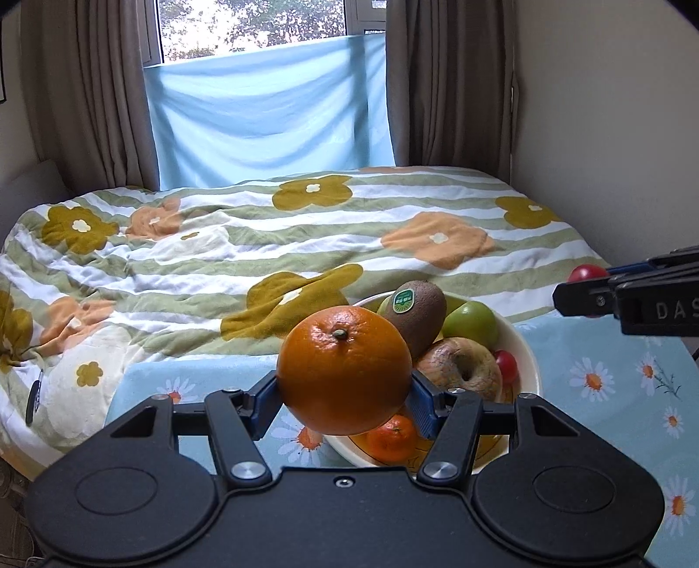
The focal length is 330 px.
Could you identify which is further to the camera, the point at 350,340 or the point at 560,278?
the point at 560,278

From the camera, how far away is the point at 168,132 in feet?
3.94

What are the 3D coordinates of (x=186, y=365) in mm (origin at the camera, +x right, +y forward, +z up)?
(-165, 310, -66)

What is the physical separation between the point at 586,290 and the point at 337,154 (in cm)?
145.6

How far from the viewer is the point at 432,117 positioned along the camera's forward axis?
1.19m

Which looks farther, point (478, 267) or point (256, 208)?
point (256, 208)

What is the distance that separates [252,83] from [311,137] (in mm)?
379

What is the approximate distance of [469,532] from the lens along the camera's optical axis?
43 millimetres

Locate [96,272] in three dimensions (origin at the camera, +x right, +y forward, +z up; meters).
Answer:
(-0.747, 0.771, 0.092)

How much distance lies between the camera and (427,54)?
3.278 ft

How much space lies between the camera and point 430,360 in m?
0.22

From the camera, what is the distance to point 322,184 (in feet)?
3.42

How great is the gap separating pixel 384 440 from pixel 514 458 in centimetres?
16.2

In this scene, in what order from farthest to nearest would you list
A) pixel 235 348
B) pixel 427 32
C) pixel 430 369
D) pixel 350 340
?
pixel 427 32 > pixel 235 348 > pixel 430 369 > pixel 350 340

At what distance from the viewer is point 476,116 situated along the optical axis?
1.17 meters

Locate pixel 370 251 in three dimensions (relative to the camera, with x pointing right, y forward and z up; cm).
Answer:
(6.4, 77.2, 12.4)

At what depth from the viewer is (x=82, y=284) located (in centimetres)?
73.1

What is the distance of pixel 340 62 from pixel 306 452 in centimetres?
146.6

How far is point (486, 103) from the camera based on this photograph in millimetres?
1122

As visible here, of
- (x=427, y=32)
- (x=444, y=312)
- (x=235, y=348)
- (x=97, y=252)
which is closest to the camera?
(x=444, y=312)

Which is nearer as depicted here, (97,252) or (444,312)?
(444,312)

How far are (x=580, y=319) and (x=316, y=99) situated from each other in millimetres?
1355

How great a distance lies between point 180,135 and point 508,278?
145.3 cm
